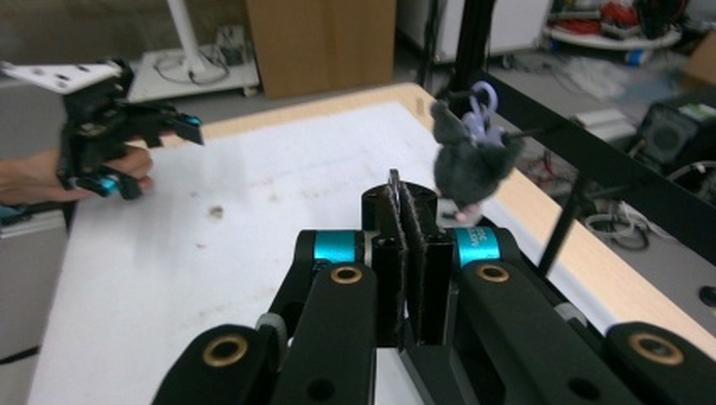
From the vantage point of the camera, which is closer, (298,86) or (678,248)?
(678,248)

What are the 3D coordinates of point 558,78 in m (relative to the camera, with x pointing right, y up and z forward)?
(1.195, 0.737, 2.181)

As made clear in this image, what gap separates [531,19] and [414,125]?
7.085 ft

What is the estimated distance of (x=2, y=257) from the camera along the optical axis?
1.21 meters

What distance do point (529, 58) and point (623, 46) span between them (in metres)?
0.53

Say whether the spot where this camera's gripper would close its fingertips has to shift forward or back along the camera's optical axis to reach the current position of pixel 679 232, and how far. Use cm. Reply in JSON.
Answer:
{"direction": "forward", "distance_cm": 7.7}

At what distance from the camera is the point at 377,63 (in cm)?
208.3

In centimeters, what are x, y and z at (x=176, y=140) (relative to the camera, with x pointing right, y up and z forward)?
(-29.1, 9.7, 58.5)

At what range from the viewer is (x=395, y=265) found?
8.1 cm

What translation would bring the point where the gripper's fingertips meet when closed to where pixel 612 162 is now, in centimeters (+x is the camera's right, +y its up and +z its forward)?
(14.1, 2.9, 10.3)

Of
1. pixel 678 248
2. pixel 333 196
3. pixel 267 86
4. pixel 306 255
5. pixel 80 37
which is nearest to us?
pixel 306 255

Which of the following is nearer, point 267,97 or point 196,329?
point 196,329

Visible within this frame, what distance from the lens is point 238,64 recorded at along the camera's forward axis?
6.999ft

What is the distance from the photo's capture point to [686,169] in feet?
4.11

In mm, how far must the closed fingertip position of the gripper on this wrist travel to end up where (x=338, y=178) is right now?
398

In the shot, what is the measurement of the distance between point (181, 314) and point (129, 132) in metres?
0.21

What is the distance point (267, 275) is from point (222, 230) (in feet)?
0.31

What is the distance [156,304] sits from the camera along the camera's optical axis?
0.36 m

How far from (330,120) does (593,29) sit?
2.50m

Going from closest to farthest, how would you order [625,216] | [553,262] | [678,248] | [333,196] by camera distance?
1. [553,262]
2. [333,196]
3. [678,248]
4. [625,216]

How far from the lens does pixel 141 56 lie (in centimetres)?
231.5

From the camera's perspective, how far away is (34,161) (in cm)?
39.4

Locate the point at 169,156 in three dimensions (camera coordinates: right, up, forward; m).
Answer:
(-0.285, 0.069, 0.553)

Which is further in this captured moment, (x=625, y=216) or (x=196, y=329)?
(x=625, y=216)

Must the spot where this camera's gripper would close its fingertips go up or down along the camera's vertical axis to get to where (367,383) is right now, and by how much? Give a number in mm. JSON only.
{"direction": "down", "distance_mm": 17}

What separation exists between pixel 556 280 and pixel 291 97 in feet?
6.13

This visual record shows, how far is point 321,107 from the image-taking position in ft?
2.24
